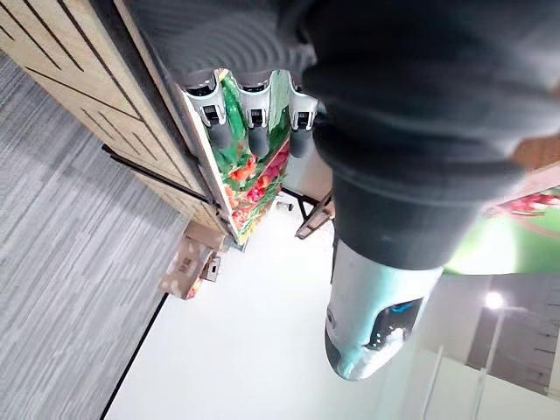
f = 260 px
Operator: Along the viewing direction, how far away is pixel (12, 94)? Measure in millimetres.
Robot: 716
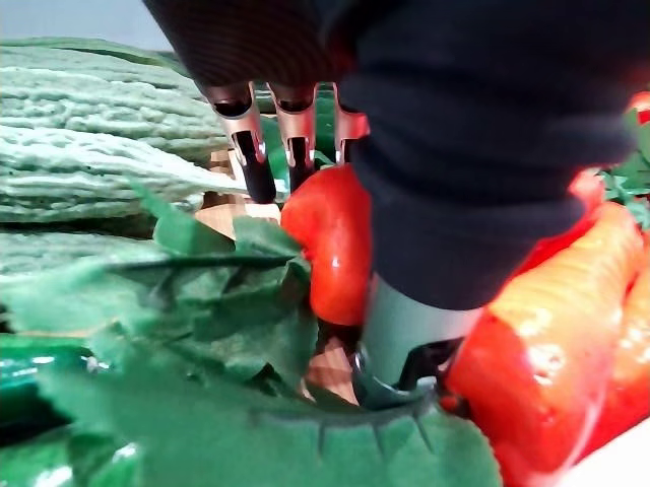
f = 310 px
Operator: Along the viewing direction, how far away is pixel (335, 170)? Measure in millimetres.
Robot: 112
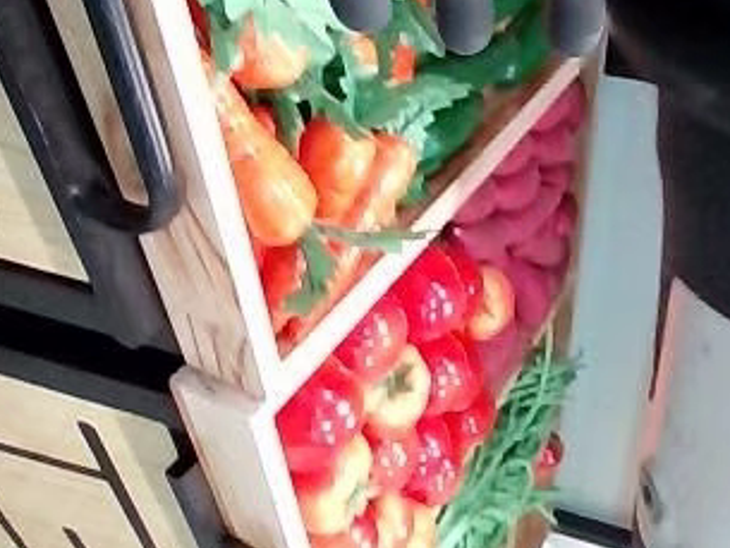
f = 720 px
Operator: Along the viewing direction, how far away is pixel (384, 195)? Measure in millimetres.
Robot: 424
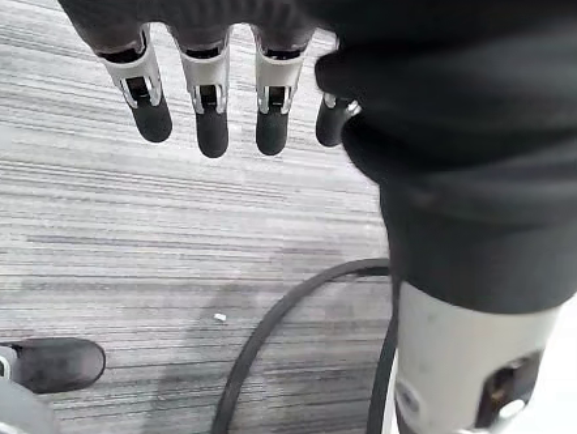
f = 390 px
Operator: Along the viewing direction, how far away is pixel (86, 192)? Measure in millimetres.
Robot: 619
